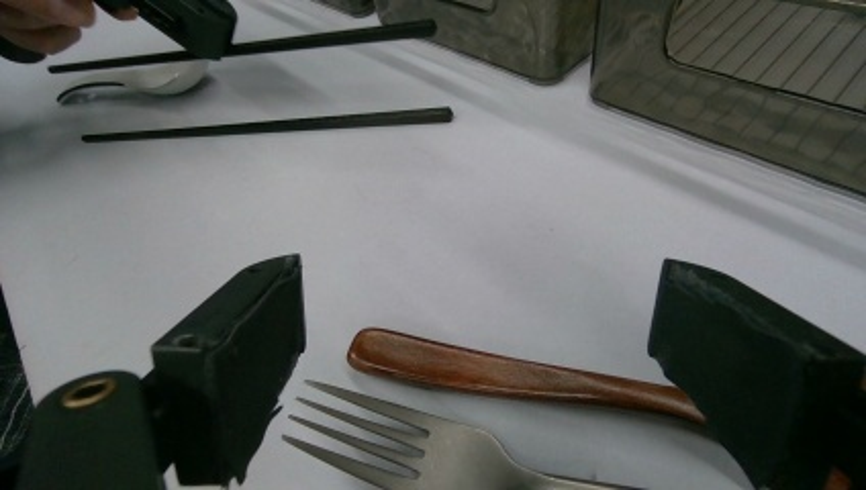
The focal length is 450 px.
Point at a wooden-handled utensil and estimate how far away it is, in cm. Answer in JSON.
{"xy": [511, 372], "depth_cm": 13.7}
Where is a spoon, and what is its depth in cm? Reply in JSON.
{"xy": [131, 82], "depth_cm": 30.1}
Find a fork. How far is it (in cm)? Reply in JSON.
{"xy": [409, 437], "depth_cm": 13.4}
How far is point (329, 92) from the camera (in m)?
0.269
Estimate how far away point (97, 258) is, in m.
0.215
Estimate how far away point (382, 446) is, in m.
0.136
